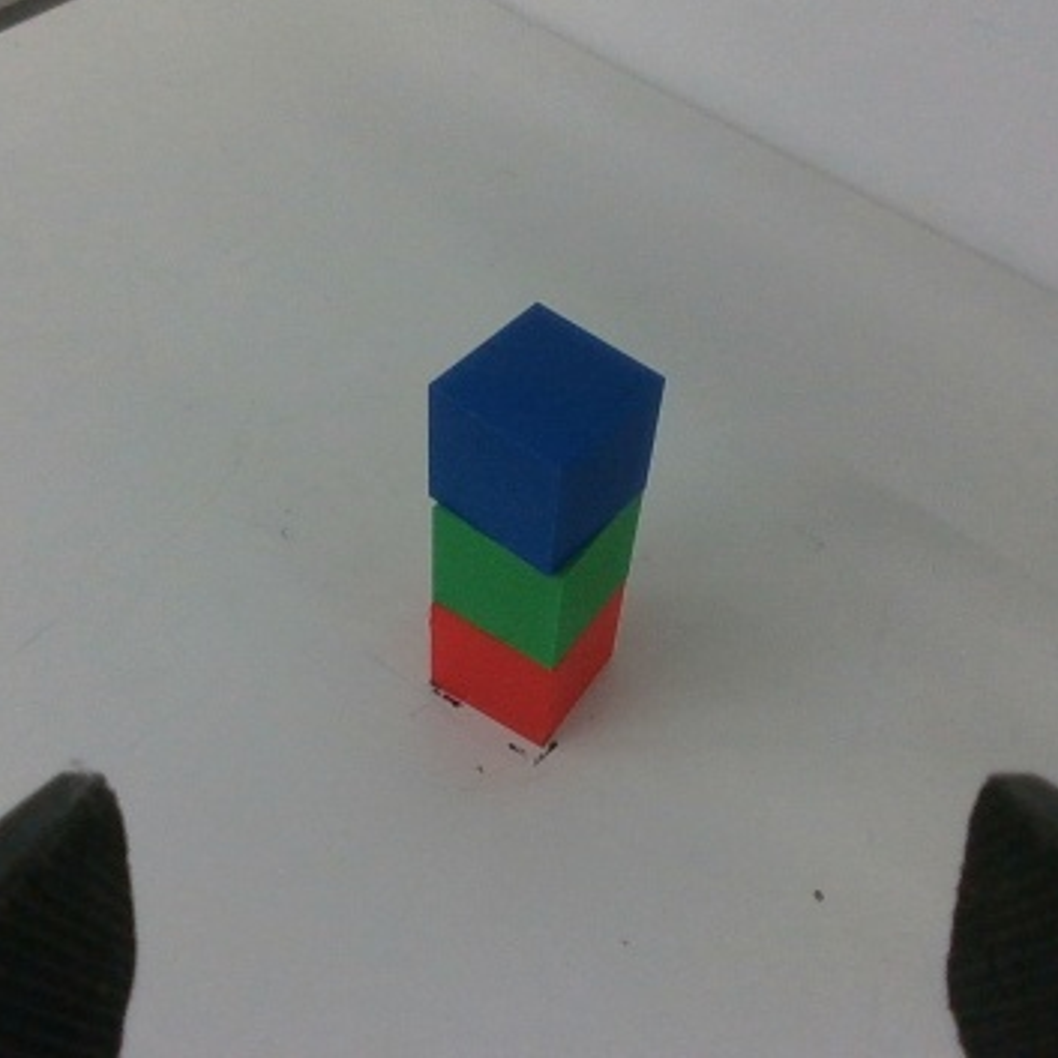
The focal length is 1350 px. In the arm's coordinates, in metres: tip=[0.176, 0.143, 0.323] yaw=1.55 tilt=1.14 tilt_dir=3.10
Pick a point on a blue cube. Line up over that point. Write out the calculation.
Blue cube: at (546, 400)
Spot straight below the gripper: below the picture
Error right in the picture ≈ 0.022 m
Error up in the picture ≈ 0.238 m
Picture right, in the arm's axes = (cos(yaw), sin(yaw)) = (cos(1.55), sin(1.55)) = (0.021, 1.000)
Picture up, in the arm's axes = (-sin(yaw), cos(yaw)) = (-1.000, 0.021)
Move = error right × picture right + error up × picture up = 0.022 × (0.021, 1.000) + 0.238 × (-1.000, 0.021) = (-0.238, 0.027) m
New position = tip + move = (0.176, 0.143) + (-0.238, 0.027) = (-0.062, 0.170) m
Distance to move = √((-0.238)² + 0.027²) = 0.240 m
Lined up to begin with (within 0.02 m)? 0.240 ≥ 0.02, so no
